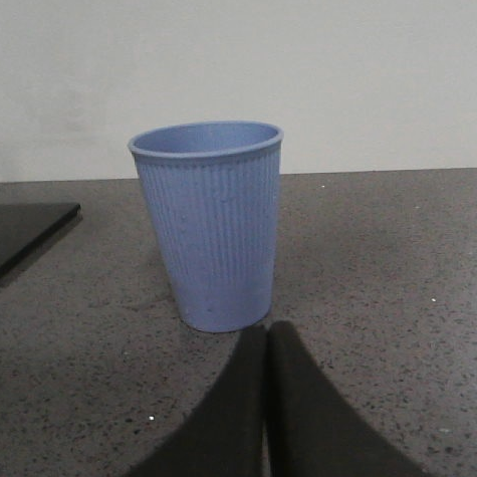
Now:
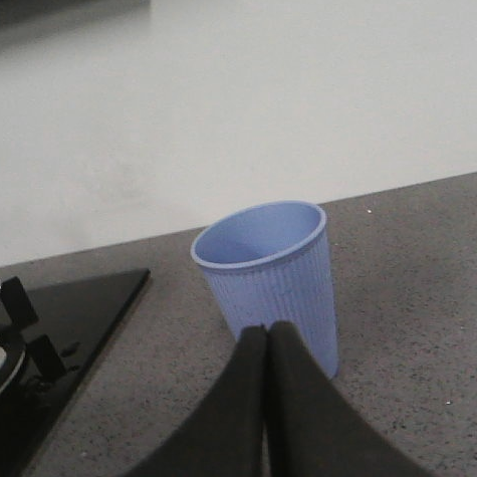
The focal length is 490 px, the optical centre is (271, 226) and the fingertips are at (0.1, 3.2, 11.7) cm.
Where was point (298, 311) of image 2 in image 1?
[237, 228]
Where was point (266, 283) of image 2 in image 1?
[207, 184]
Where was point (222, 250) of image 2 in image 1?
[163, 144]
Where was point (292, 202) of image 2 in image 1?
[249, 122]
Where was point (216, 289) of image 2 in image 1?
[149, 186]
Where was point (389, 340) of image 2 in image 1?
[326, 292]
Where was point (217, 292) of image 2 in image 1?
[149, 190]
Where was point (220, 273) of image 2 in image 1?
[156, 164]
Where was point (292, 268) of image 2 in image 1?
[239, 172]
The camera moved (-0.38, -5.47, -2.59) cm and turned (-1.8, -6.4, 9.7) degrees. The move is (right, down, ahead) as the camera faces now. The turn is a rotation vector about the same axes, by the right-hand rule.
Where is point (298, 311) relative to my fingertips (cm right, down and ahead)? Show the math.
In image 1: (237, 228)
Lens distortion: small
Corrected for the turn = (237, 228) rotated by (1.8, 6.4, -9.7) degrees = (291, 214)
Parallax in y = 214 - 311 = -97 px
Pixels from centre = 214 - 226 = -12 px
Depth = (focal length × move down - pixels from centre × move ahead) / parallax = (490 × (-5.47) - (-12) × (-2.59)) / (-97) = (-2680.3 - 31.08) / (-97) = -2711.38 / (-97) = 28.0 cm
Right of the camera = (x - centre x) × depth / focal length = (298 - 271) × 28.0 / 490 = 1.5 cm
Down from the camera = (y - centre y) × depth / focal length = (311 - 226) × 28.0 / 490 = 4.9 cm
From the fingertips = (right, down, depth) - fingertips = (1.5, 4.9, 28.0) - (0.1, 3.2, 11.7) = (1.4, 1.7, 16.3) cm
Is that point where the fingertips would close? no
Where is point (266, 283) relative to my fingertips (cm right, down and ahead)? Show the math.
In image 1: (207, 184)
Lens distortion: small
Corrected for the turn = (207, 184) rotated by (1.8, 6.4, -9.7) degrees = (254, 176)
Parallax in y = 176 - 283 = -107 px
Pixels from centre = 176 - 226 = -50 px
Depth = (focal length × move down - pixels from centre × move ahead) / parallax = (490 × (-5.47) - (-50) × (-2.59)) / (-107) = (-2680.3 - 129.5) / (-107) = -2809.8 / (-107) = 26.3 cm
Right of the camera = (x - centre x) × depth / focal length = (266 - 271) × 26.3 / 490 = -0.3 cm
Down from the camera = (y - centre y) × depth / focal length = (283 - 226) × 26.3 / 490 = 3.1 cm
From the fingertips = (right, down, depth) - fingertips = (-0.3, 3.1, 26.3) - (0.1, 3.2, 11.7) = (-0.4, -0.1, 14.6) cm
Is that point where the fingertips would close? no
